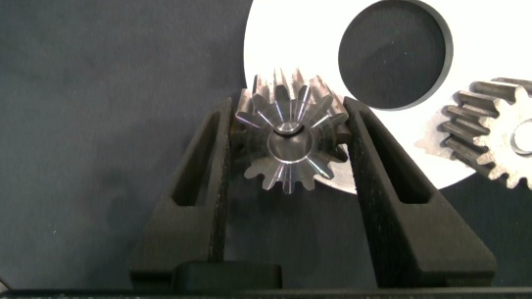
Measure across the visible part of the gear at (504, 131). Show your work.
Physical size ≈ 3.8 cm
Endpoints: (504, 78), (504, 174)
Apparent size = 174 - 78 = 96 px
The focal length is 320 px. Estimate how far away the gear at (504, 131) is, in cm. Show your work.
Depth = focal length * physical size / apparent size = 320 * 3.8 / 96 = 12.7 cm
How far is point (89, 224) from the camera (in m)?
0.186
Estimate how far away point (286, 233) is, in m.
0.175
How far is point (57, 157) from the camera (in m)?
0.178
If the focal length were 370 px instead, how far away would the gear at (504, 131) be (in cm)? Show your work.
Depth = focal length * physical size / apparent size = 370 * 3.8 / 96 = 14.6 cm
